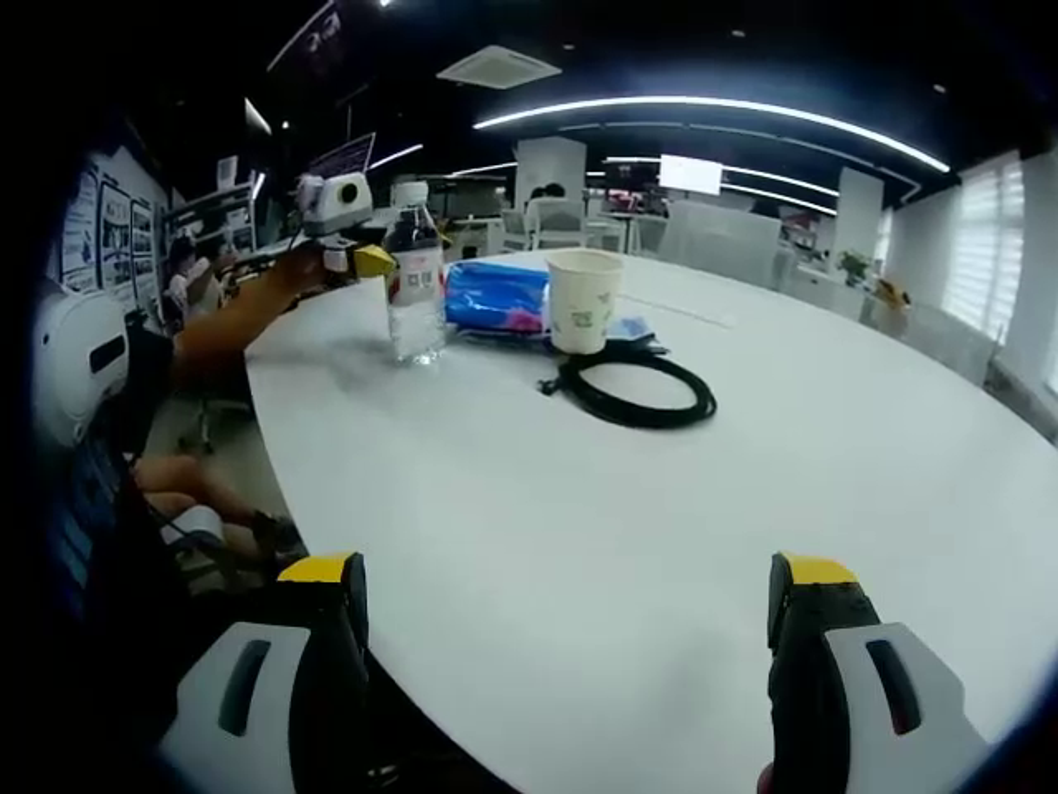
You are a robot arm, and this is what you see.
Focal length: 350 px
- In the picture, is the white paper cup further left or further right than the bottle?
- right
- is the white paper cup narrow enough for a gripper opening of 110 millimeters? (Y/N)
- Y
